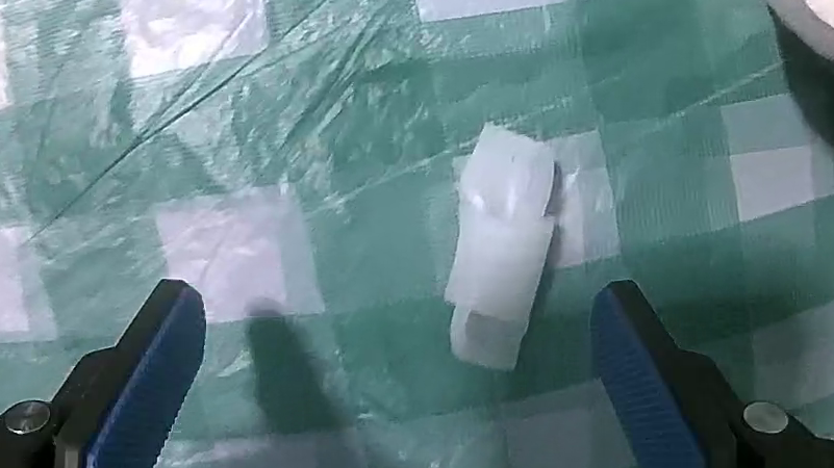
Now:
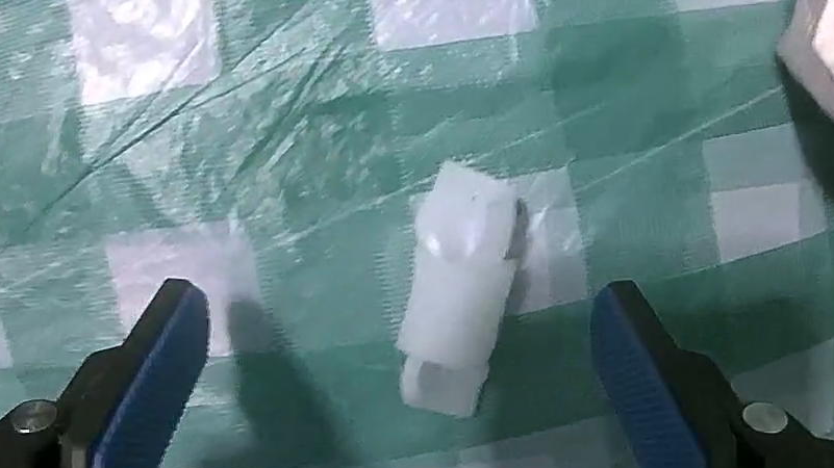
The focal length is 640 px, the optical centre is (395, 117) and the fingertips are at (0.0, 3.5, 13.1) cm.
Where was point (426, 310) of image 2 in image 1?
[472, 263]
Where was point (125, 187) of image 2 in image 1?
[175, 156]
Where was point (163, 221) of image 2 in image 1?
[214, 187]
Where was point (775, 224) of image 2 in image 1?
[788, 185]
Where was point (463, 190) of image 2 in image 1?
[504, 151]
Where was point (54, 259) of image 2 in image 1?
[102, 229]
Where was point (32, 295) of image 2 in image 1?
[80, 266]
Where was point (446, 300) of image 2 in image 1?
[490, 254]
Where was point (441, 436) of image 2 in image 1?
[483, 390]
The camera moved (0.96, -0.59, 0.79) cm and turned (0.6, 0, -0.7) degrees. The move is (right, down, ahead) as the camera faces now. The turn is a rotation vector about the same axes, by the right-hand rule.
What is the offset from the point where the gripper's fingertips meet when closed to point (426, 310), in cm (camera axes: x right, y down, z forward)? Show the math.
Match in image 1: (472, 263)
Lens distortion: small
With the camera's turn undone = (472, 263) rotated by (-0.6, 0, 0.7) degrees = (470, 271)
Parallax in x = 470 - 426 = 44 px
Pixels from centre = 470 - 395 = 75 px
Depth = (focal length * move right - pixels from centre * move ahead) / parallax = (640 * 0.96 - 75 * 0.79) / 44 = (614.4 - 59.25) / 44 = 555.15 / 44 = 12.6 cm
Right of the camera = (x - centre x) * depth / focal length = (426 - 395) * 12.6 / 640 = 0.6 cm
Down from the camera = (y - centre y) * depth / focal length = (310 - 117) * 12.6 / 640 = 3.8 cm
From the fingertips = (right, down, depth) - fingertips = (0.6, 3.8, 12.6) - (0.0, 3.5, 13.1) = (0.6, 0.3, -0.5) cm
Would the fingertips close on that exact spot? yes
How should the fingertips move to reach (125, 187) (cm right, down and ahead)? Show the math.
Match in image 1: (175, 156)
Lens distortion: too large to triangulate
Estimated depth: about 13.3 cm
Right of the camera: about -6.0 cm
Down from the camera: about 1.6 cm
From the fingertips = (right, down, depth) - fingertips = (-6.0, 1.6, 13.3) - (0.0, 3.5, 13.1) = (-6.0, -1.9, 0.2) cm
Would the fingertips close on that exact spot? no
